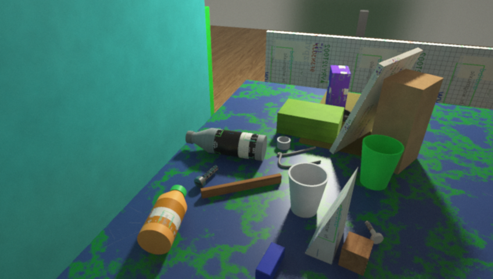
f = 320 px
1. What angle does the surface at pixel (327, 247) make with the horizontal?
90°
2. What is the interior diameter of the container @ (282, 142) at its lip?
26 millimetres
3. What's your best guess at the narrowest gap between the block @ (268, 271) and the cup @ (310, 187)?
91 millimetres
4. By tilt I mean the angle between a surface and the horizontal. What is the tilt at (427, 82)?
0°
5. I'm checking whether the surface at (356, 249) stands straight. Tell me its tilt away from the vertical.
90°
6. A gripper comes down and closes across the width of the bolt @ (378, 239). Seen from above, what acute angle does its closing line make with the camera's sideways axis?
8°
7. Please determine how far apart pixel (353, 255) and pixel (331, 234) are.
45 millimetres
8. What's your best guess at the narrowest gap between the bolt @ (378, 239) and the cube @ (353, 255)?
29 millimetres
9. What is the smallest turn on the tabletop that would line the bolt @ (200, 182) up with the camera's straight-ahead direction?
30°
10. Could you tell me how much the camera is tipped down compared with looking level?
31°
